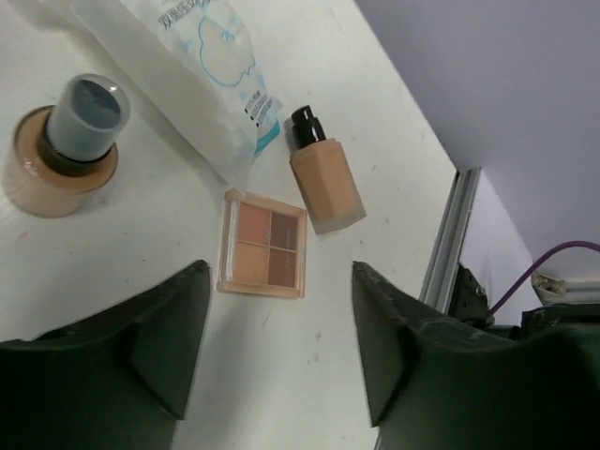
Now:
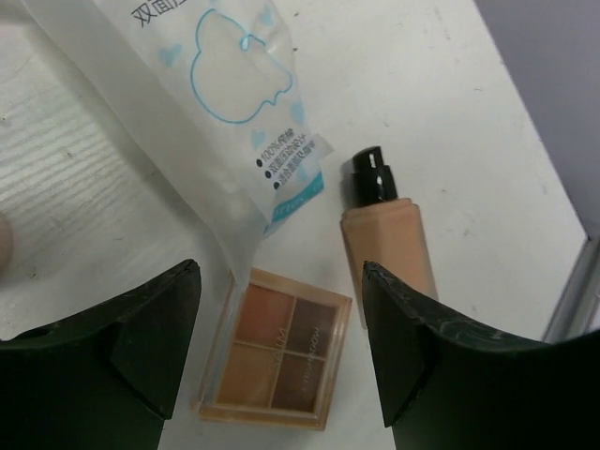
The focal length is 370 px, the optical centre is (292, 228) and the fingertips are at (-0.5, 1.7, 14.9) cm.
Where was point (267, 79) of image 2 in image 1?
[242, 58]
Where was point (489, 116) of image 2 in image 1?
[377, 85]
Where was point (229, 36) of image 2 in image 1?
[216, 32]
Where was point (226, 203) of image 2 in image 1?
[229, 138]
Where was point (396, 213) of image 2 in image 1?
[327, 147]
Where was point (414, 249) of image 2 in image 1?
[342, 171]
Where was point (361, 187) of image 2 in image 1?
[300, 135]
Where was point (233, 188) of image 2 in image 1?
[233, 127]
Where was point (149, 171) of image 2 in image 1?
[162, 129]
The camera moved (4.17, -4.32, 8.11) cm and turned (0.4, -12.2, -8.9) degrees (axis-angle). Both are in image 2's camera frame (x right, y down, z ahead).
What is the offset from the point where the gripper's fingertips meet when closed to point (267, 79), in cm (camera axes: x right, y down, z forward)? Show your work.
In image 1: (242, 58)
Lens distortion: small
Corrected for the turn = (242, 58) rotated by (-0.4, 12.2, 8.9) degrees = (348, 61)
Parallax in x = 348 - 267 = 81 px
Pixels from centre = 348 - 292 = 56 px
Depth = (focal length * move right - pixels from centre * move ahead) / parallax = (370 * 4.17 - 56 * 8.11) / 81 = (1542.9 - 454.16) / 81 = 1088.74 / 81 = 13.4 cm
Right of the camera = (x - centre x) * depth / focal length = (267 - 292) * 13.4 / 370 = -0.9 cm
Down from the camera = (y - centre y) * depth / focal length = (79 - 228) * 13.4 / 370 = -5.4 cm
Offset = (right, down, depth) - fingertips = (-0.9, -5.4, 13.4) - (-0.5, 1.7, 14.9) = (-0.4, -7.1, -1.5) cm
Between the fingers? no
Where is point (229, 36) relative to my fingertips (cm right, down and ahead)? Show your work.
In image 1: (216, 32)
Lens distortion: small
Corrected for the turn = (216, 32) rotated by (-0.4, 12.2, 8.9) degrees = (326, 34)
Parallax in x = 326 - 229 = 97 px
Pixels from centre = 326 - 292 = 34 px
Depth = (focal length * move right - pixels from centre * move ahead) / parallax = (370 * 4.17 - 34 * 8.11) / 97 = (1542.9 - 275.74) / 97 = 1267.16 / 97 = 13.1 cm
Right of the camera = (x - centre x) * depth / focal length = (229 - 292) * 13.1 / 370 = -2.2 cm
Down from the camera = (y - centre y) * depth / focal length = (36 - 228) * 13.1 / 370 = -6.8 cm
Offset = (right, down, depth) - fingertips = (-2.2, -6.8, 13.1) - (-0.5, 1.7, 14.9) = (-1.7, -8.5, -1.8) cm
Between the fingers? no
